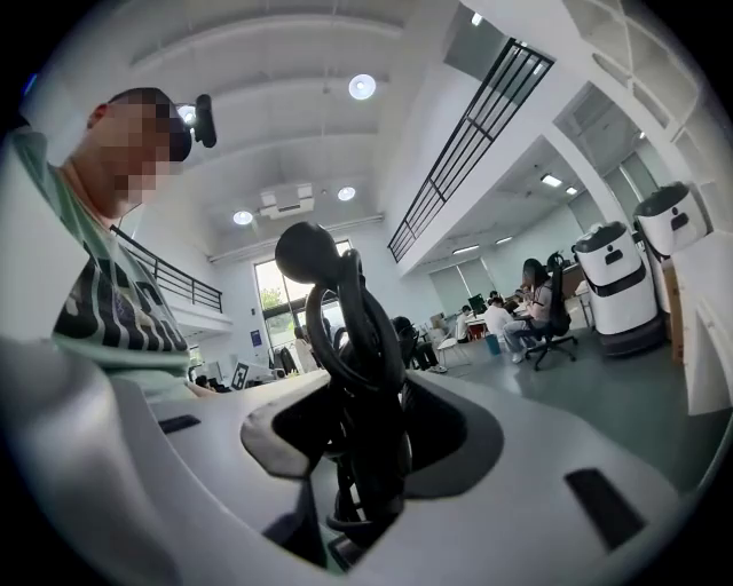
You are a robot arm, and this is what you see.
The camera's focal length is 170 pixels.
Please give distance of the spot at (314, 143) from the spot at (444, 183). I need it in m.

3.57 metres.

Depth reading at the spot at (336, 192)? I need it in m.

5.60 metres.

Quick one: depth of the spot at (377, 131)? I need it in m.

3.96 metres.

